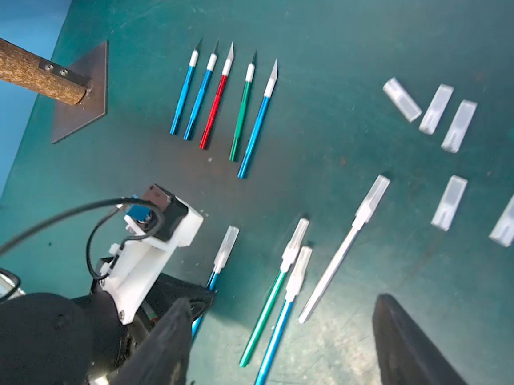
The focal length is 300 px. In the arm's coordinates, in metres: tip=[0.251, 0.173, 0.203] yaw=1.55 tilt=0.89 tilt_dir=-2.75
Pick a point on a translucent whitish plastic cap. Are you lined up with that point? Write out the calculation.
Translucent whitish plastic cap: at (230, 236)
Where the gripper would land, going straight down: (375, 282)
Gap right in the picture ≈ -0.151 m
Gap up in the picture ≈ 0.038 m
Picture right, in the arm's axes = (cos(yaw), sin(yaw)) = (cos(1.55), sin(1.55)) = (0.021, 1.000)
Picture up, in the arm's axes = (-sin(yaw), cos(yaw)) = (-1.000, 0.021)
Move = gap right * picture right + gap up * picture up = -0.151 * (0.021, 1.000) + 0.038 * (-1.000, 0.021) = (-0.041, -0.150) m
New position = tip + move = (0.251, 0.173) + (-0.041, -0.150) = (0.210, 0.023) m
Distance to move = sqrt((-0.041)^2 + (-0.150)^2) = 0.156 m
Lined up (within 0.02 m)? 0.156 >= 0.02, so no
